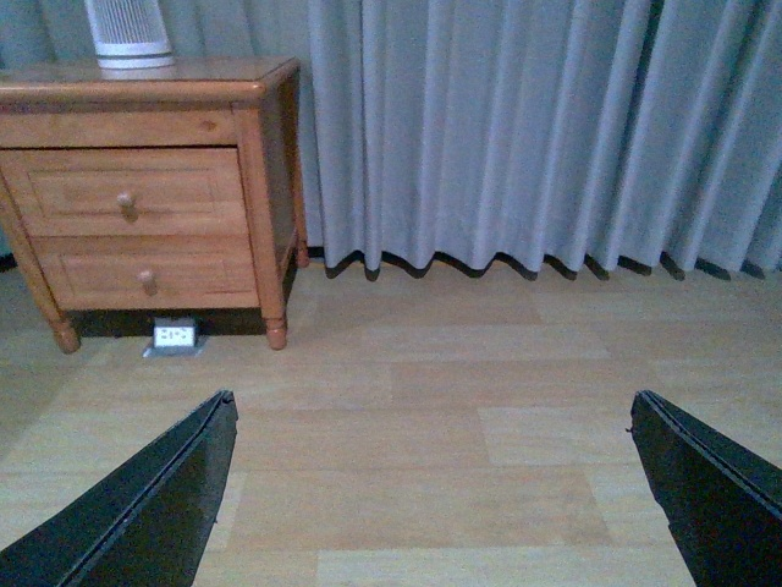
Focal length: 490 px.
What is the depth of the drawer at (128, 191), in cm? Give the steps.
True size ≈ 37.3 cm
Endpoints: (13, 193), (241, 191)
Size in pixels = √((241 − 13)² + (193 − 191)²) = 228 px
Depth = focal length × true size / size in pixels = 490 × 37.3 / 228 = 80.2 cm
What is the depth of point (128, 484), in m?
0.07
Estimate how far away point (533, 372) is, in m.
0.95
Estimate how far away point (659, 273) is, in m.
1.30
